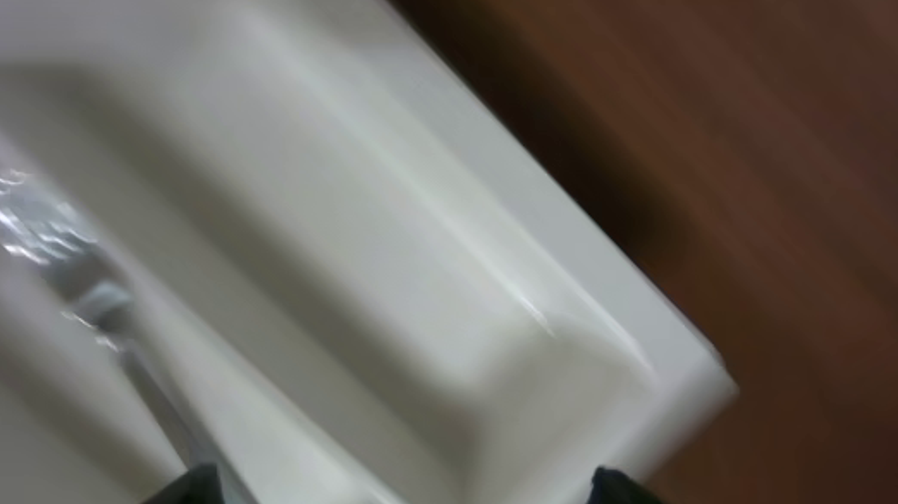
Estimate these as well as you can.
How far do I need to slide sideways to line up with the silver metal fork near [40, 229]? left: 0.149 m
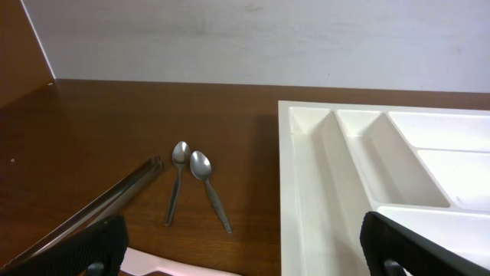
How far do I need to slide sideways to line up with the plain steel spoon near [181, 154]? left: 0.098 m
